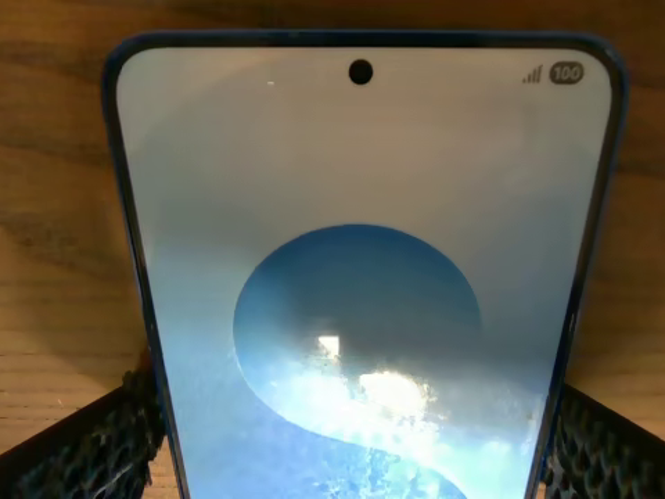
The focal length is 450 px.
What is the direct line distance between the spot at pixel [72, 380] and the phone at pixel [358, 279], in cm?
6.4 centimetres

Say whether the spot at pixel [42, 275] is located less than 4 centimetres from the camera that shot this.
no

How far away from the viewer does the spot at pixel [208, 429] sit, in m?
0.087 metres

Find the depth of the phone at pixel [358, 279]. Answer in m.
0.075 metres

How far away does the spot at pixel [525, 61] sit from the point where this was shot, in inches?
2.4 inches

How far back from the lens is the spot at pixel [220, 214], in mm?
70 millimetres

